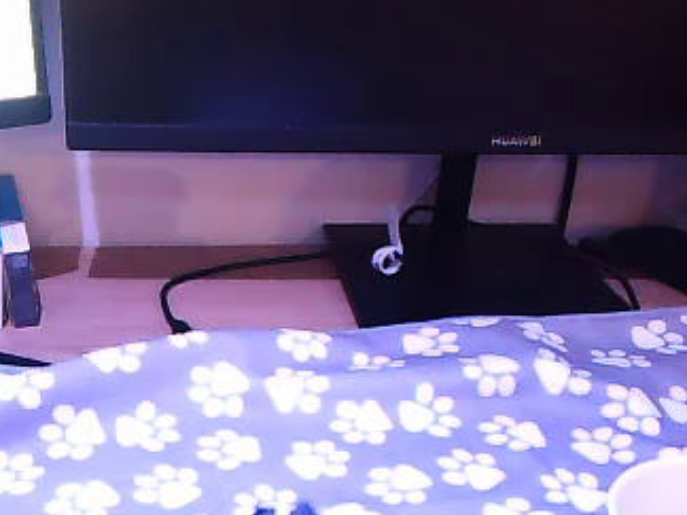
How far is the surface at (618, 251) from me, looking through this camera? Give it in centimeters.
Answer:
73.6 centimeters.
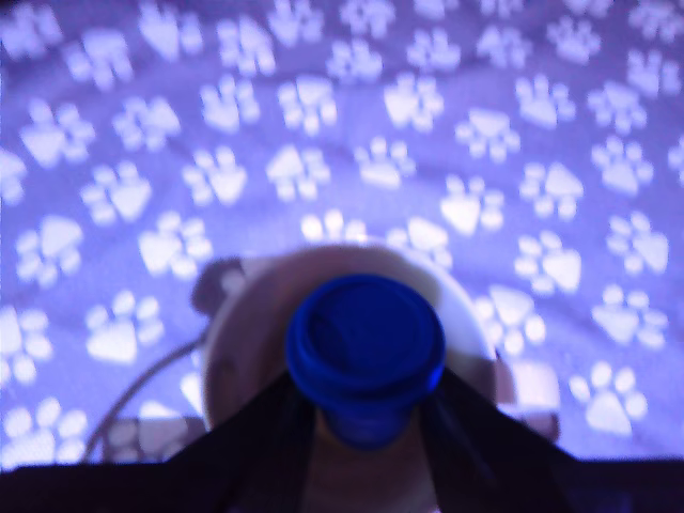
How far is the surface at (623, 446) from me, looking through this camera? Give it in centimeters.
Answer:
20.4 centimeters.
